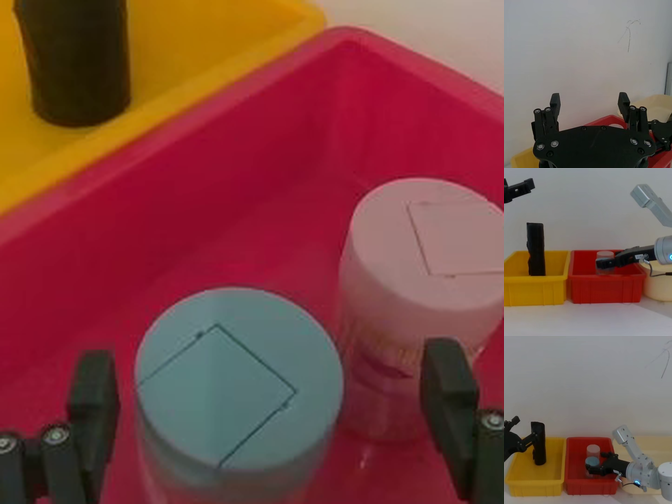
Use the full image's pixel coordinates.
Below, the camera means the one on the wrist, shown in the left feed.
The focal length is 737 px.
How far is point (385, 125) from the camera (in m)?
0.309
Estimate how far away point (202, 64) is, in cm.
36.9
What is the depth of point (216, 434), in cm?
16.2
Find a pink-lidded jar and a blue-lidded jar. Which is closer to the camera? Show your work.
Pink-lidded jar: at (432, 254), depth ≈ 20.4 cm
Blue-lidded jar: at (238, 383), depth ≈ 17.1 cm
Comparison: 17.1 < 20.4
Closer to the camera: blue-lidded jar
